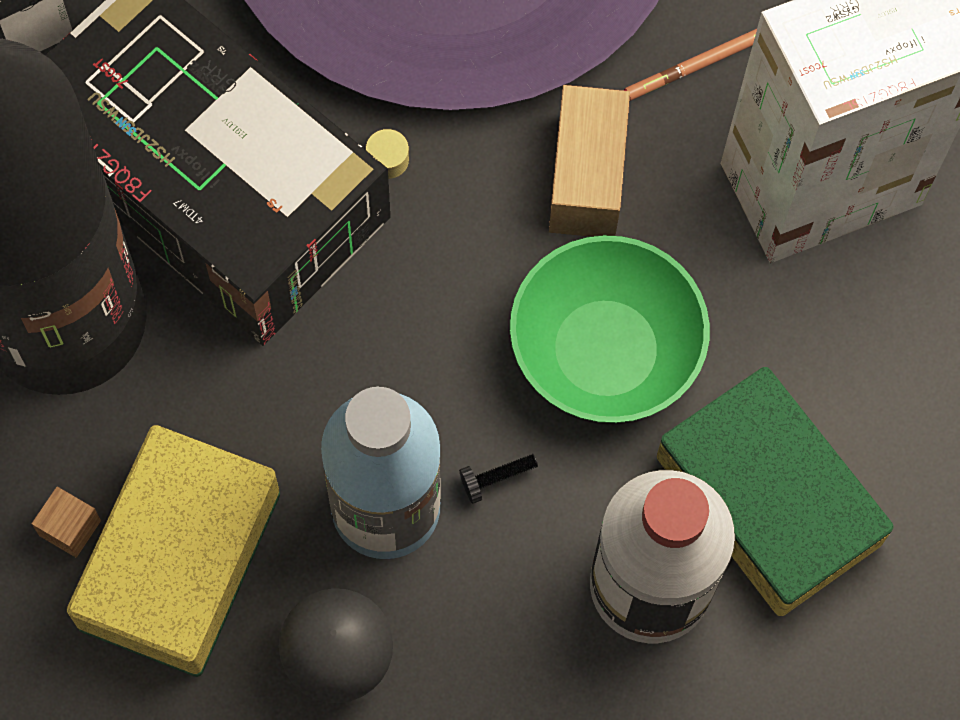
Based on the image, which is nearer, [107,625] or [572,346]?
[107,625]

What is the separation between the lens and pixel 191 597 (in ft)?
3.65

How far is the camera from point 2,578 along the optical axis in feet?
3.79

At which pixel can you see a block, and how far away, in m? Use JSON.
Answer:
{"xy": [589, 161], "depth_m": 1.196}

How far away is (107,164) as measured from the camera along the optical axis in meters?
1.16

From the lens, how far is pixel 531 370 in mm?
1170

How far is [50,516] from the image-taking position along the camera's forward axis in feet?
3.75

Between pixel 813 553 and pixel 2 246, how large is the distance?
1.409 ft

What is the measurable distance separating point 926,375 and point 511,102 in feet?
0.90

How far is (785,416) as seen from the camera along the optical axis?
1.16 m

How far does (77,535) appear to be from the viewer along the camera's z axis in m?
1.14

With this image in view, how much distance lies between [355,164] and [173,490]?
193 millimetres

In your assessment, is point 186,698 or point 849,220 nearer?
point 186,698

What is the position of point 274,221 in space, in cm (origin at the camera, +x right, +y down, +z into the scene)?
(-10.6, -7.1, 115.3)

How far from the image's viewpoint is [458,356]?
1199 mm

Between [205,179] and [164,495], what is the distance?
165 millimetres

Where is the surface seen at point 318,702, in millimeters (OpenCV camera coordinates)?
(-82, 173, 1134)

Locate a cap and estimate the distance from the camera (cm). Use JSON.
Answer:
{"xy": [390, 151], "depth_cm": 122.4}

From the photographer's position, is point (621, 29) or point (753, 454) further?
point (621, 29)
